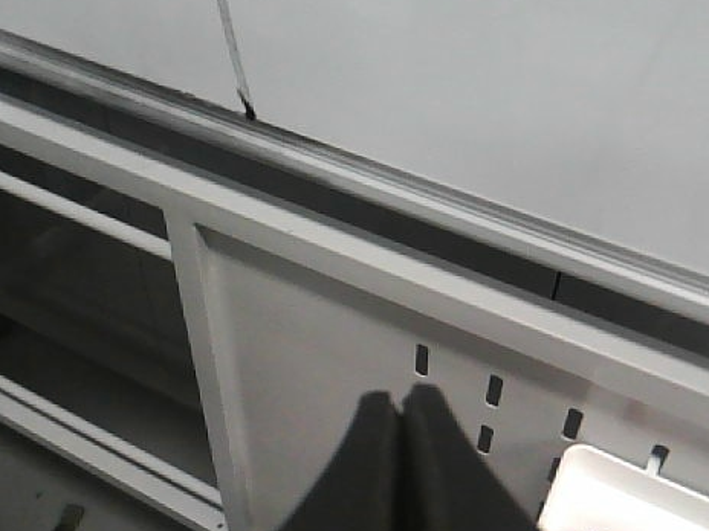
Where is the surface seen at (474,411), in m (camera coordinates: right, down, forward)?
(0.063, 0.077, 0.394)

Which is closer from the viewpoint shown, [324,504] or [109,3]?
[324,504]

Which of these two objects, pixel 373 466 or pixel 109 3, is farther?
pixel 109 3

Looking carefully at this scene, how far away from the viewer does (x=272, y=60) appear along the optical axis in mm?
305

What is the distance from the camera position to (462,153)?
0.283 meters

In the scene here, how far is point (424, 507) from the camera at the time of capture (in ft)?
0.271

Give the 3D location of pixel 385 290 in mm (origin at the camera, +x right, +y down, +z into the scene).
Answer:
(15, 12, 353)

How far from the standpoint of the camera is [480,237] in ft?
0.978

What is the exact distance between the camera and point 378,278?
349 millimetres

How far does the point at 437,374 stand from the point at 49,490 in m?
0.939

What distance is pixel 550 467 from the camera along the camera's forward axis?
39.1 cm

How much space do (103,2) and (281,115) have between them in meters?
0.095

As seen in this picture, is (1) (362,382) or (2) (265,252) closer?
(2) (265,252)

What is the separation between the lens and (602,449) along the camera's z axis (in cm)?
36.3

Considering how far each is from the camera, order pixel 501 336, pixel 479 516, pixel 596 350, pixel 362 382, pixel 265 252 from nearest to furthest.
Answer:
pixel 479 516 → pixel 596 350 → pixel 501 336 → pixel 265 252 → pixel 362 382

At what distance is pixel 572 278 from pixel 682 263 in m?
0.047

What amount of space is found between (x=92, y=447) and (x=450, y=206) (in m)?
0.549

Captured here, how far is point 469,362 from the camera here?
37.2 centimetres

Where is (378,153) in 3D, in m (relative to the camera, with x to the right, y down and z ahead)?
(0.010, -0.046, 0.306)

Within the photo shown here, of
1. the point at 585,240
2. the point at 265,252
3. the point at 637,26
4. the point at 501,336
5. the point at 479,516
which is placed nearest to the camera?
the point at 479,516

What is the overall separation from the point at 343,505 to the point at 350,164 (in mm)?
245

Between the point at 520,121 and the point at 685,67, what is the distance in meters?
0.059

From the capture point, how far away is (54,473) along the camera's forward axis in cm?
116.8
